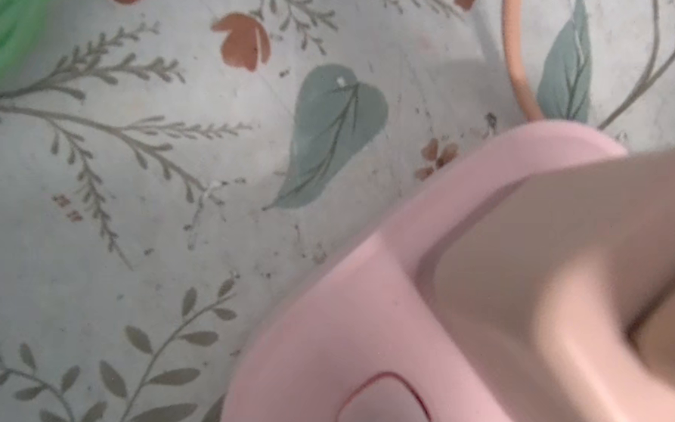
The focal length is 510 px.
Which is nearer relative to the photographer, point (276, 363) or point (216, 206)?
point (276, 363)

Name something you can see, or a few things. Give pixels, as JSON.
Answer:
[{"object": "peach plug", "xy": [634, 340]}]

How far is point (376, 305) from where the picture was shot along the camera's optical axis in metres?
0.087

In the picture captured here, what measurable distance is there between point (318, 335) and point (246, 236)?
1.45 inches

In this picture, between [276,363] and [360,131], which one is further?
[360,131]

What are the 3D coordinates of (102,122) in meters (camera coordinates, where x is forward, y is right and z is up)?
(0.114, -0.048, 0.016)

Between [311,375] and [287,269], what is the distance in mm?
34

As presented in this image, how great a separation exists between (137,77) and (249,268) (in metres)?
0.043

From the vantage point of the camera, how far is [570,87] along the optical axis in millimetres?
126

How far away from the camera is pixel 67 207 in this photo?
11.2 cm

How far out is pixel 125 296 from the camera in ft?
0.367

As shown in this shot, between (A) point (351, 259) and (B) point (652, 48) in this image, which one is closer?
(A) point (351, 259)

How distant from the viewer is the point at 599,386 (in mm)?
42

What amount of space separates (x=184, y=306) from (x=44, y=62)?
53mm

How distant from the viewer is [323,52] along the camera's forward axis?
0.120 m

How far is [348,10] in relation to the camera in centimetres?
12.1

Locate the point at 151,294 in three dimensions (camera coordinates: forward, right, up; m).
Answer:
(0.112, -0.040, -0.018)

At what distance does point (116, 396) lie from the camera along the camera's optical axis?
0.110m
